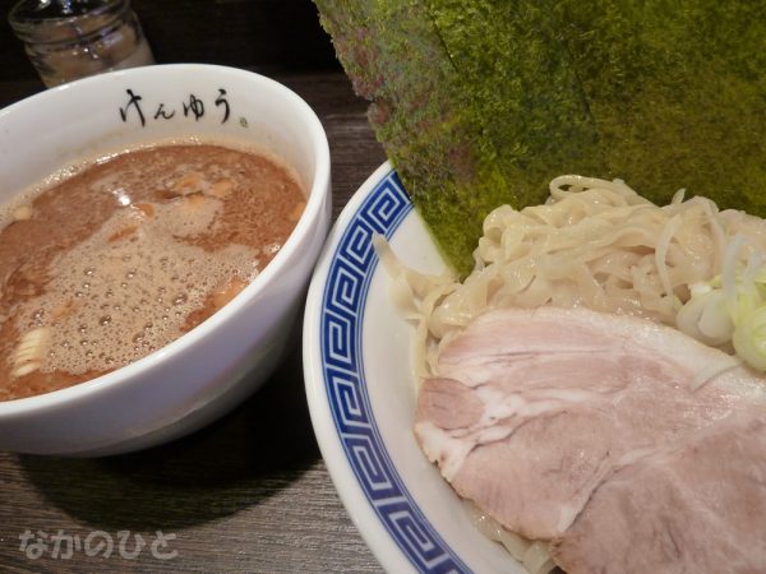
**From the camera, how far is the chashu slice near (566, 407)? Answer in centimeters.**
Roughly 29.1 centimeters from the viewpoint.

